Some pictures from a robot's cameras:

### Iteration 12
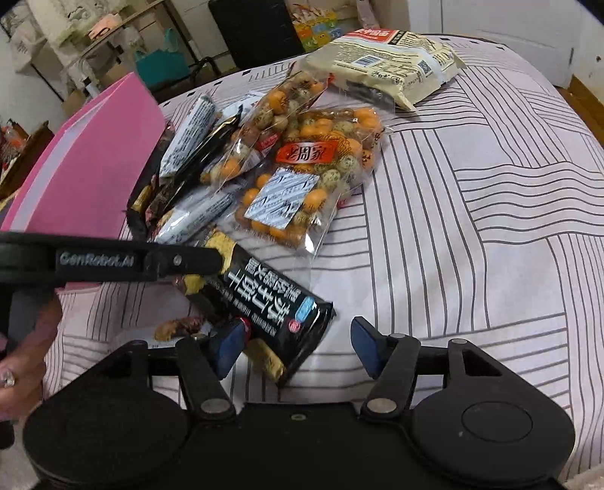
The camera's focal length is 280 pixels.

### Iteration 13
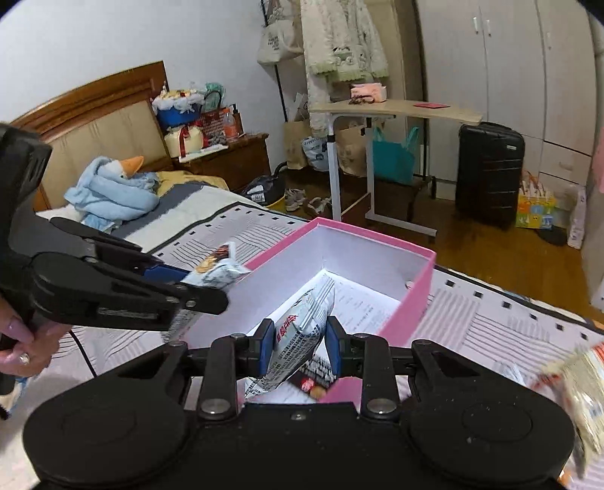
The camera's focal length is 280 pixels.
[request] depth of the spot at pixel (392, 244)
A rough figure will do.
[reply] 38 cm
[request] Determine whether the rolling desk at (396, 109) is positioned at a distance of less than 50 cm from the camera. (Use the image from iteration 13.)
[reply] no
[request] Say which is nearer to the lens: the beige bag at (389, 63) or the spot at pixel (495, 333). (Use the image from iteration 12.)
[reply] the spot at pixel (495, 333)
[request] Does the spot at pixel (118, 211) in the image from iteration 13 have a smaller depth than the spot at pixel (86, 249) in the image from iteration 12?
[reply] no
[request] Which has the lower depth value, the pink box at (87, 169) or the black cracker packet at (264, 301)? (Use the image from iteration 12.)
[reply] the black cracker packet
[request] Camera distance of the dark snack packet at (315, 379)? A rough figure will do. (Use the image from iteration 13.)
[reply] 32 cm
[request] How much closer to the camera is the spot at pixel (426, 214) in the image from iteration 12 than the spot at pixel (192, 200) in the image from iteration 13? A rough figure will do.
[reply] 74 cm
